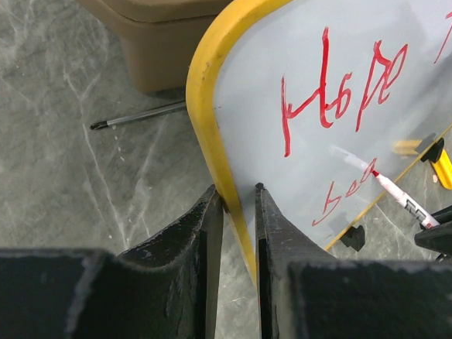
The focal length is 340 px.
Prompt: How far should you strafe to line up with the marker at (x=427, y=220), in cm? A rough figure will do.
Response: 15 cm to the right

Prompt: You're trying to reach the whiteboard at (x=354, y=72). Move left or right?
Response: right

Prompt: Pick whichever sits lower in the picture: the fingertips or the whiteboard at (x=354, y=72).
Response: the fingertips

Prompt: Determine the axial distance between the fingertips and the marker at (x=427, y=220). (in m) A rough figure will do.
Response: 0.05 m

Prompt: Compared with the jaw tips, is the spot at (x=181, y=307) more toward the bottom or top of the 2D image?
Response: bottom

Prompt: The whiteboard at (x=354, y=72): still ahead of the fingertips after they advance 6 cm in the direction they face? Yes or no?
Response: no

